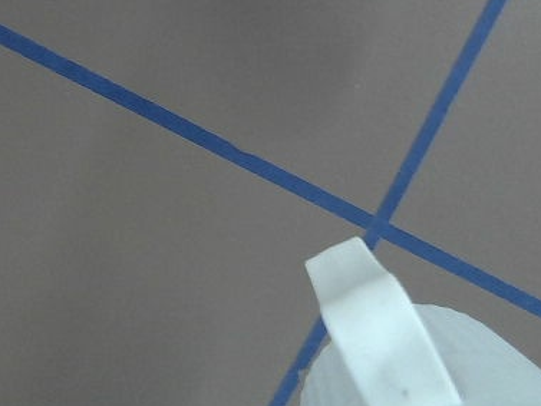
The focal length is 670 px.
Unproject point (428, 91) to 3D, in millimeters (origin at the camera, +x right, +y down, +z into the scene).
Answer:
(93, -66, 393)

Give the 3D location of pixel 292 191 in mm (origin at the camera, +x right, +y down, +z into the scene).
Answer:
(13, -7, 398)

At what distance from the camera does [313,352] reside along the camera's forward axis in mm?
413

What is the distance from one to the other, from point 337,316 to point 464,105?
259 millimetres

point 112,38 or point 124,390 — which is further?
point 124,390

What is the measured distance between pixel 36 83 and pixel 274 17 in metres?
0.14

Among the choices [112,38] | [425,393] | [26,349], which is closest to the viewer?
[425,393]

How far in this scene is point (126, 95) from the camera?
38.5 centimetres

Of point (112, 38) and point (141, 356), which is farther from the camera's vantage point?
point (141, 356)

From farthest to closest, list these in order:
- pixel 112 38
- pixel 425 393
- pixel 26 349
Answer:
1. pixel 26 349
2. pixel 112 38
3. pixel 425 393

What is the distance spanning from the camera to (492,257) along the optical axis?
1.344 feet

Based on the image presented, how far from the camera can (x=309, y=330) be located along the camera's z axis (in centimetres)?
41.1

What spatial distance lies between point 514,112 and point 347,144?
101 millimetres

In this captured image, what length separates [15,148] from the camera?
386mm

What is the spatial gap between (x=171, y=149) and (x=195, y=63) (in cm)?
5.2

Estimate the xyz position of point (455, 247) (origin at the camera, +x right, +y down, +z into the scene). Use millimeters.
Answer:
(113, 27, 408)

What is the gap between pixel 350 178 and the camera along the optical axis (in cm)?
39.8

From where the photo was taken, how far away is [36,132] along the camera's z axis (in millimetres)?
385

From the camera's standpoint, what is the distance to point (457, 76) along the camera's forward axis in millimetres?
392

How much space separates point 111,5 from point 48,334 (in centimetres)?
19.8

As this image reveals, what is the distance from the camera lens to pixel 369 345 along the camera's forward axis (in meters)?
0.17

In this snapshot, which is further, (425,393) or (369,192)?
(369,192)

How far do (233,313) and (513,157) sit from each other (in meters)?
0.19
